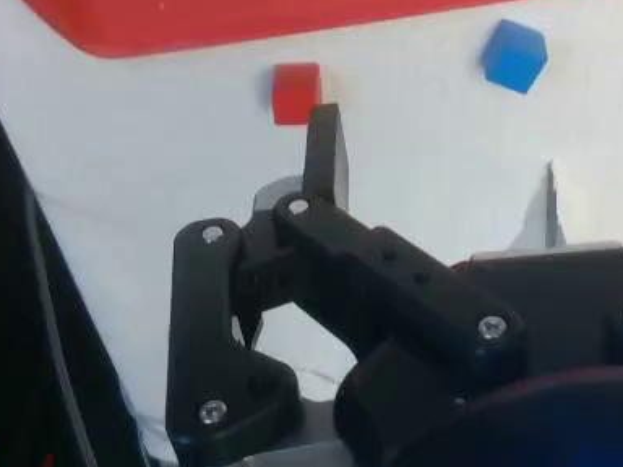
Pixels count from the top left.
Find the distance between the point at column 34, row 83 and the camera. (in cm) 67.7
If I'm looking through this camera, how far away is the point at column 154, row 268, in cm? 80.4
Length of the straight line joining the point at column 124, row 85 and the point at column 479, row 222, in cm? 27.6
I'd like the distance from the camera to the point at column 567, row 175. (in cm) 69.9
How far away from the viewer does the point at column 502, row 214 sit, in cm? 73.2
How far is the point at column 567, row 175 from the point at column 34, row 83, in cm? 37.3
